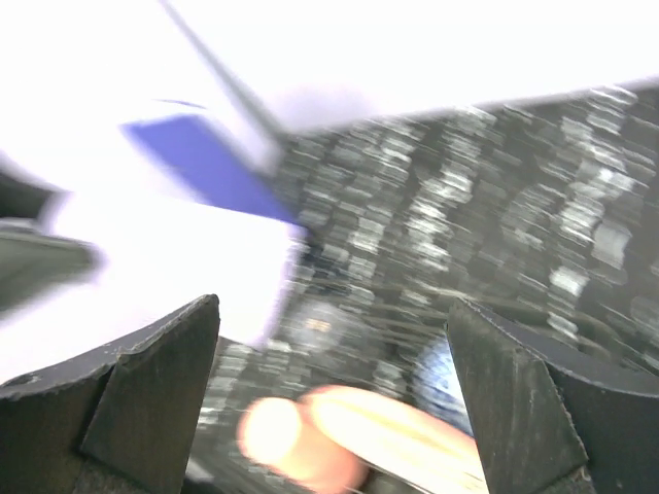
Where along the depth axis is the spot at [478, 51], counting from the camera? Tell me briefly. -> 25.6 inches.
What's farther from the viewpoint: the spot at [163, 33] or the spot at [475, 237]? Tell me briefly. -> My answer is the spot at [163, 33].
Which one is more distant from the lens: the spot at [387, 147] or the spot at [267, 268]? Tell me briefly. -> Looks like the spot at [387, 147].
